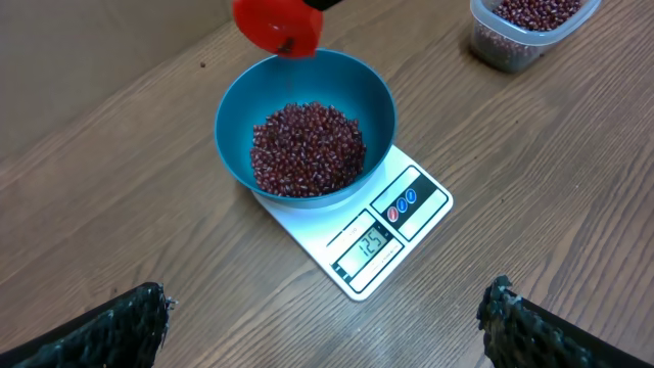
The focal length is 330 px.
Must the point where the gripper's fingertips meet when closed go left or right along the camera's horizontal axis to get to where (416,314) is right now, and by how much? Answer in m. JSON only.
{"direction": "right", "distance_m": 0.086}

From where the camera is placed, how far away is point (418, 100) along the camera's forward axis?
428 mm

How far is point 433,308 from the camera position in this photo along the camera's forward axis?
320mm

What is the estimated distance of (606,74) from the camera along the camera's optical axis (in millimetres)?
429

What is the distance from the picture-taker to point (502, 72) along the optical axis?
44.1 cm

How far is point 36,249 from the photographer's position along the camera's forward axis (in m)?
0.371

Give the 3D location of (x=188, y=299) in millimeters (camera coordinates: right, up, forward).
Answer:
(-143, -116, 337)

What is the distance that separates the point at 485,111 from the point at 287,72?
25.0 cm

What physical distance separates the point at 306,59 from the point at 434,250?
23.9cm

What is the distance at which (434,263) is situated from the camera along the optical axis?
0.338 meters

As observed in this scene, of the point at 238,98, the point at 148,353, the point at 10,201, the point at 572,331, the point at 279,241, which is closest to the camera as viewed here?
the point at 572,331

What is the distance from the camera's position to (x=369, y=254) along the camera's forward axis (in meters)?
0.329

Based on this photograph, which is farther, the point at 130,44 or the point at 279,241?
the point at 130,44

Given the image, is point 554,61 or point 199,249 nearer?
point 199,249

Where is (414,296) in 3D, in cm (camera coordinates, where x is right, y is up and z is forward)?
(8.4, -11.0, 32.6)

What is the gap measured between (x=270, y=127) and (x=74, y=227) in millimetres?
258

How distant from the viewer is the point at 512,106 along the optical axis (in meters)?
0.416

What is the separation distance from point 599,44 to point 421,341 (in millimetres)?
466

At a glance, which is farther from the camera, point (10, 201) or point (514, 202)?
point (10, 201)

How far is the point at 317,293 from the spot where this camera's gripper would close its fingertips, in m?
0.249

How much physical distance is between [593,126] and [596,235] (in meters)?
0.142

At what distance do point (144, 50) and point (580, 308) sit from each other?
1.979 feet

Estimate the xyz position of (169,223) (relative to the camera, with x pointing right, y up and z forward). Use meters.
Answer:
(-0.181, -0.043, 0.375)

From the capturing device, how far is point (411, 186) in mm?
355

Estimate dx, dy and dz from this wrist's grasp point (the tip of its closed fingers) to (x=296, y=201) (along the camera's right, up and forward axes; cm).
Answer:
(-2.5, 2.0, 18.1)

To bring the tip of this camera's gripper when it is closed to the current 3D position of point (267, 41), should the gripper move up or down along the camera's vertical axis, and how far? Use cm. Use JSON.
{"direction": "up", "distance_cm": 14.2}

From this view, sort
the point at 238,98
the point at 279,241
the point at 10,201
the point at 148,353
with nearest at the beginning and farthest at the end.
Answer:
the point at 148,353 → the point at 238,98 → the point at 279,241 → the point at 10,201
